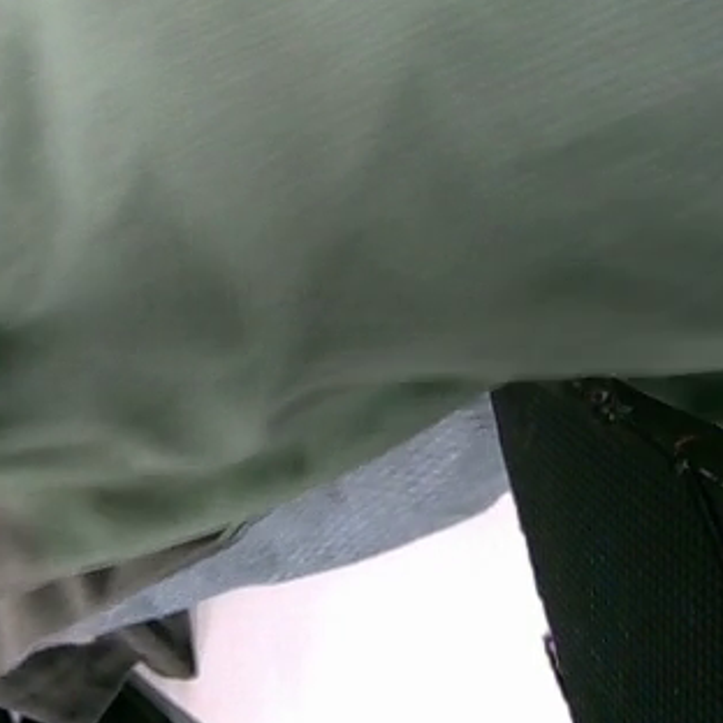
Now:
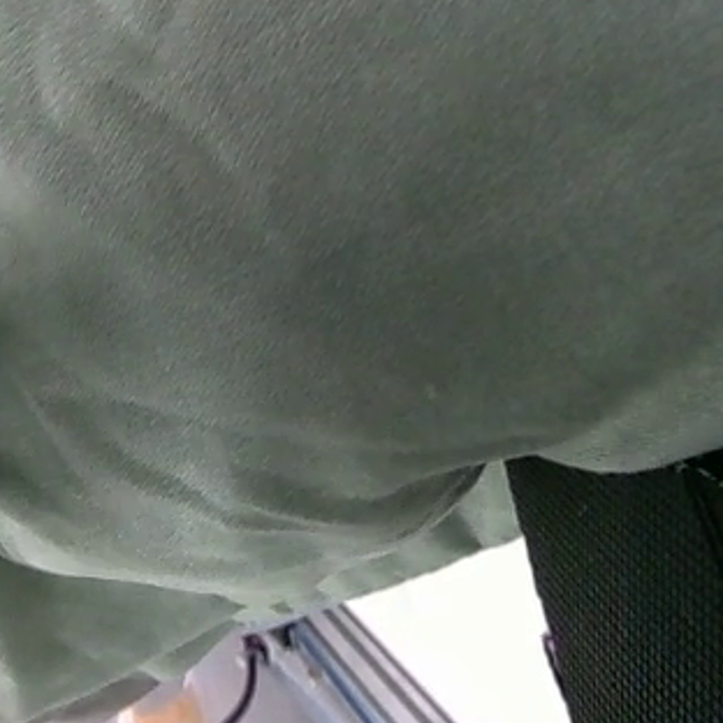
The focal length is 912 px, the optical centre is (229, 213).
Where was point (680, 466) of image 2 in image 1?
on the gripper
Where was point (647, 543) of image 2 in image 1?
on the gripper
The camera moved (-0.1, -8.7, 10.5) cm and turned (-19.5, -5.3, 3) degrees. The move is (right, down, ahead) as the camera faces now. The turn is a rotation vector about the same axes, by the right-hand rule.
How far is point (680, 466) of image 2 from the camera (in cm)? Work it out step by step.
In image 1: it moves with the camera, so can't triangulate
Estimated depth ≈ 9.0 cm
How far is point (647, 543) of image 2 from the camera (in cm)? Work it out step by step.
In image 1: it moves with the camera, so can't triangulate
Estimated depth ≈ 9.6 cm
